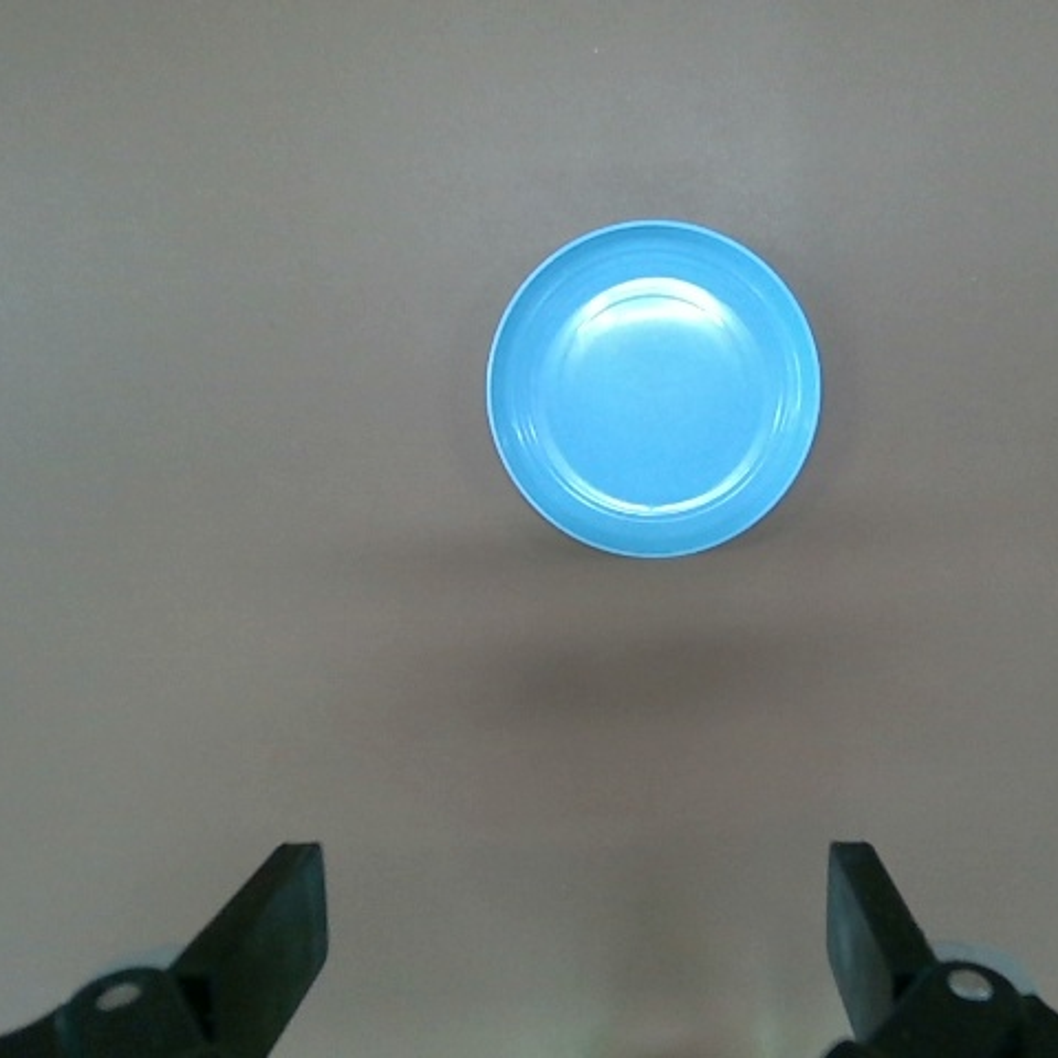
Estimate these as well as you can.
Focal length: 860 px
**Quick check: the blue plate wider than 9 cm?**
yes

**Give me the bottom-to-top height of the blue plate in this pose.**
It stands 2 cm high.

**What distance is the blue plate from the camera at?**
Roughly 52 cm from the viewpoint.

